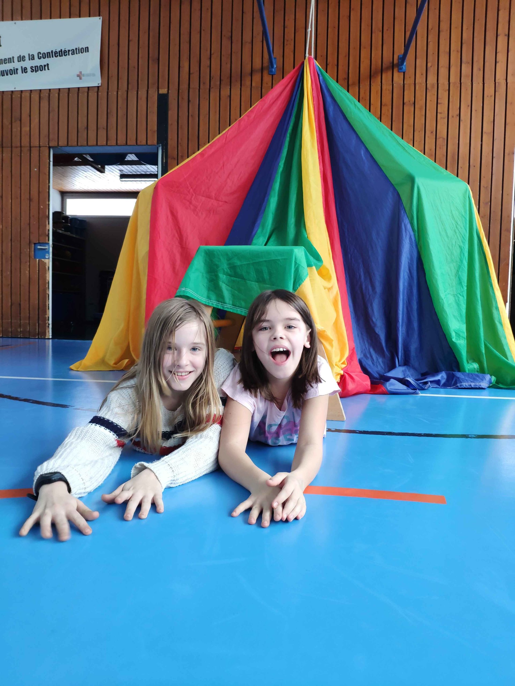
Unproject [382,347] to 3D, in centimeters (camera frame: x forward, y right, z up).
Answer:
(272, 68, -3)

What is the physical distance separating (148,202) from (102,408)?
5.99 ft

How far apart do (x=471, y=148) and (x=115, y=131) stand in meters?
3.22

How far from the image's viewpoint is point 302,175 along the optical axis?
2.54 metres

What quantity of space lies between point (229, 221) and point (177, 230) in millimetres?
282

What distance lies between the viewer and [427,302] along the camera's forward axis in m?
2.73

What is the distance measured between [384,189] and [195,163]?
1.03 m

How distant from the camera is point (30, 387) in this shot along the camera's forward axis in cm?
228

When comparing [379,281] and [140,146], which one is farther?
[140,146]

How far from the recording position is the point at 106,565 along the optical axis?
0.76 meters

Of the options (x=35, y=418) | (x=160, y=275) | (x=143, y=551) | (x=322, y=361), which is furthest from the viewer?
(x=160, y=275)

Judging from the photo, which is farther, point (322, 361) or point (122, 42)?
point (122, 42)

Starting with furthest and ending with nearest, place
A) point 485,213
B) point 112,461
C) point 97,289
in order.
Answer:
point 97,289, point 485,213, point 112,461

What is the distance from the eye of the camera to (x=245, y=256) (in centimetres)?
184

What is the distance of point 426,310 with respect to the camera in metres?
2.74

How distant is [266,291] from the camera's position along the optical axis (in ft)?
4.13

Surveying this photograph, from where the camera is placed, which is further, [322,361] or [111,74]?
[111,74]

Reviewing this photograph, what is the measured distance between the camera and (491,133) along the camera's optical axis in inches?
168

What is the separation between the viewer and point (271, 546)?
32.8 inches

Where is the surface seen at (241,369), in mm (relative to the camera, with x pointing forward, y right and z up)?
(1279, -41, -69)

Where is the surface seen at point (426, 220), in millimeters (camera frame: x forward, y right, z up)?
(2635, 896, 652)

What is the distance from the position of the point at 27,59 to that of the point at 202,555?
213 inches

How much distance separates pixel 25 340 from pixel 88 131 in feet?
6.76
